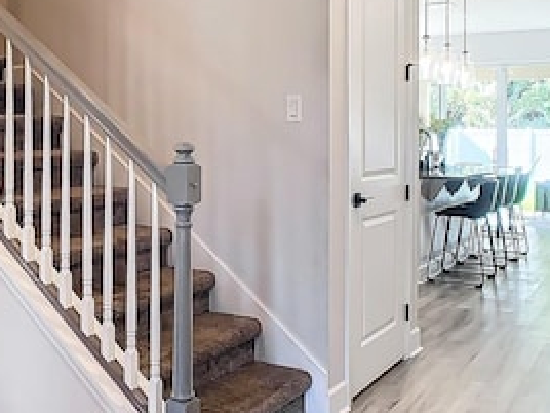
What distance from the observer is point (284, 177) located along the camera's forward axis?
316 centimetres

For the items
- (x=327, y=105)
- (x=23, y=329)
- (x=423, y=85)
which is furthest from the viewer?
(x=423, y=85)

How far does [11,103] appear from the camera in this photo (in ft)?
8.34

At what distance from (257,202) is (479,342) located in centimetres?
192

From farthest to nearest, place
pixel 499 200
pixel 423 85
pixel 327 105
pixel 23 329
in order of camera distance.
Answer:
pixel 423 85
pixel 499 200
pixel 327 105
pixel 23 329

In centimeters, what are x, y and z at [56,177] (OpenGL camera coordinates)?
(-102, 14, -331)

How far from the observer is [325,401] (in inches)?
126

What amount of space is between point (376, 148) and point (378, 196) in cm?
23

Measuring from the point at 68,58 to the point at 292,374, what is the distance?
6.56 ft

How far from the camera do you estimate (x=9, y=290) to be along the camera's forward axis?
2.45m

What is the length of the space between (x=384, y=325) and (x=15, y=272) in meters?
1.97

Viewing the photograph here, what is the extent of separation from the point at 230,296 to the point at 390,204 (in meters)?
0.97

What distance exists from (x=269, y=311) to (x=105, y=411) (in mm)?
1113

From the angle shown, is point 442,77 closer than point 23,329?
No

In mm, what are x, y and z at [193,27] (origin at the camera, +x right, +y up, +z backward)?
(-386, 847, -3335)

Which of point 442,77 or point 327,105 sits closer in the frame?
point 327,105

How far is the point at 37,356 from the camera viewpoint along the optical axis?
2421 millimetres

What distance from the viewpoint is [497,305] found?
17.7 feet

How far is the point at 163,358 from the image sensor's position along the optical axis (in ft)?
8.76

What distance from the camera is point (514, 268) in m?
6.91

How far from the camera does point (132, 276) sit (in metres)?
2.28

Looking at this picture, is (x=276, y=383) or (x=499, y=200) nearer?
(x=276, y=383)

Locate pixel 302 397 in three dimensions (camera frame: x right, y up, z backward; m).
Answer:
(0.11, -0.80, -3.19)
